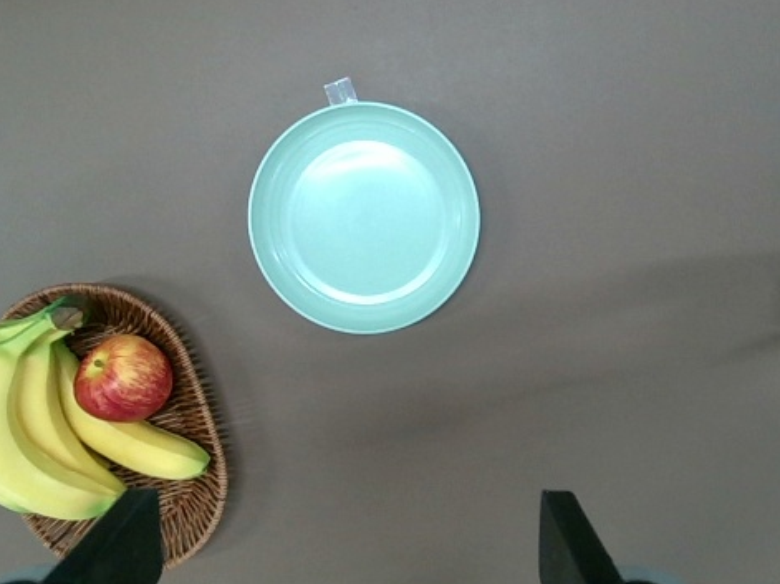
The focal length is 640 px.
| the red apple at (125,379) left-right relation to gripper | Left |
| the pale mint-green plate at (363,204) z distance from camera | 56.5 centimeters |
| the red apple at (125,379) forward separation from the gripper tips along the tool axis | 35.8 centimeters |
| gripper line to the pale mint-green plate at (363,204), vertical (wrist cam) | Up by 7.7 centimeters |
